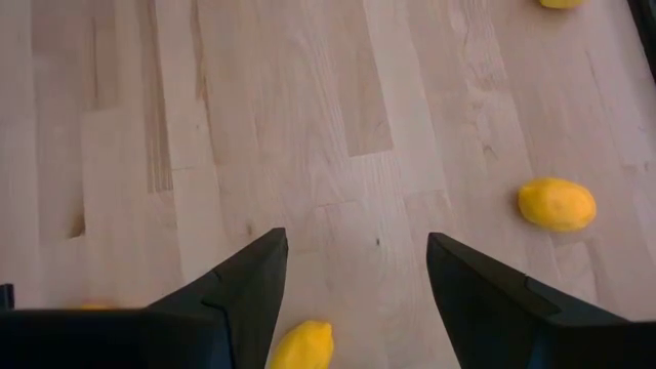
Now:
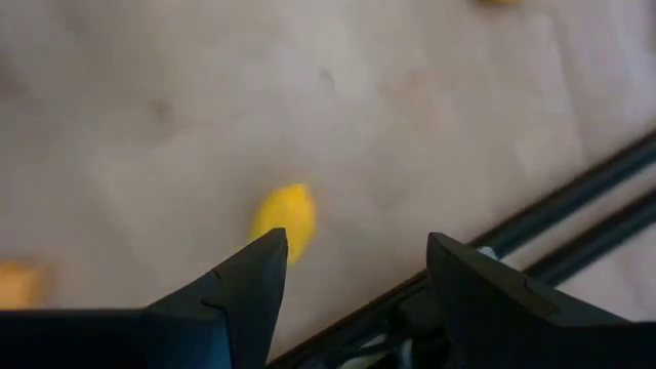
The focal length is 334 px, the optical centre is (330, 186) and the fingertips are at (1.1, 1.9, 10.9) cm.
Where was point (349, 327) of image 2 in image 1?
out of view
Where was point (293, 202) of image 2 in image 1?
[315, 343]
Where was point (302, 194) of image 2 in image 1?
[324, 338]
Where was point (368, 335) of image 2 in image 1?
out of view
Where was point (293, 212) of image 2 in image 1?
[311, 354]
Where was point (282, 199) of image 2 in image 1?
[305, 338]
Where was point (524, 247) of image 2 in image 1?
out of view
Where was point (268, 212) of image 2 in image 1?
[290, 351]
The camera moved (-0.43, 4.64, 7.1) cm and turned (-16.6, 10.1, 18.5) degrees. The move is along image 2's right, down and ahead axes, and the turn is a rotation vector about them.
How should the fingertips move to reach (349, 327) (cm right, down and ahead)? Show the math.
In image 1: out of view, so can't triangulate
Depth by eye ≈ 28.1 cm
Right of the camera = (x − centre x) × depth ÷ focal length = (349 − 330) × 28.1 ÷ 334 = 1.6 cm
Down from the camera = (y − centre y) × depth ÷ focal length = (327 − 186) × 28.1 ÷ 334 = 11.9 cm
From the fingertips = (right, down, depth) − fingertips = (1.6, 11.9, 28.1) − (1.1, 1.9, 10.9) = (0.5, 10.0, 17.2) cm
Between the fingers? no
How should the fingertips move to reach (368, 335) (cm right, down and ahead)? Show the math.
In image 1: out of view, so can't triangulate
Depth by eye ≈ 27.9 cm
Right of the camera ≈ 3.2 cm
Down from the camera ≈ 12.6 cm
From the fingertips = (right, down, depth) − fingertips = (3.2, 12.6, 27.9) − (1.1, 1.9, 10.9) = (2.1, 10.7, 17.0) cm
Between the fingers? no
